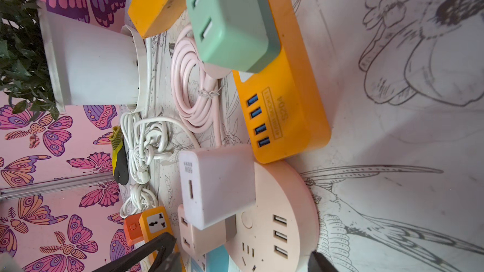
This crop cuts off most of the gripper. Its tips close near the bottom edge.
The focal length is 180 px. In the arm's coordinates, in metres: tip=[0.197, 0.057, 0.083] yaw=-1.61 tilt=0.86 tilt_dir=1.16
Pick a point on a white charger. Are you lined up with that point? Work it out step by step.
White charger: at (217, 171)
Spot straight below the gripper: (302, 225)
Gap right in the picture ≈ -0.041 m
Gap up in the picture ≈ 0.036 m
Picture right, in the arm's axes = (cos(yaw), sin(yaw)) = (cos(-1.61), sin(-1.61)) = (-0.039, -0.999)
Picture up, in the arm's axes = (-sin(yaw), cos(yaw)) = (0.999, -0.039)
Move = gap right · picture right + gap up · picture up = -0.041 · (-0.039, -0.999) + 0.036 · (0.999, -0.039) = (0.038, 0.040) m
Target = tip + move = (0.197, 0.057) + (0.038, 0.040) = (0.235, 0.097) m
Length of the move = √(0.038² + 0.040²) = 0.055 m
Lined up (within 0.02 m)? 0.055 ≥ 0.02, so no
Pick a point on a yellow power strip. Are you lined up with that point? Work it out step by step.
Yellow power strip: at (284, 115)
Spot straight below the gripper: (302, 225)
Gap right in the picture ≈ -0.013 m
Gap up in the picture ≈ 0.072 m
Picture right, in the arm's axes = (cos(yaw), sin(yaw)) = (cos(-1.61), sin(-1.61)) = (-0.039, -0.999)
Picture up, in the arm's axes = (-sin(yaw), cos(yaw)) = (0.999, -0.039)
Move = gap right · picture right + gap up · picture up = -0.013 · (-0.039, -0.999) + 0.072 · (0.999, -0.039) = (0.072, 0.010) m
Target = tip + move = (0.197, 0.057) + (0.072, 0.010) = (0.269, 0.067) m
Length of the move = √(0.072² + 0.010²) = 0.073 m
Lined up (within 0.02 m)? 0.073 ≥ 0.02, so no
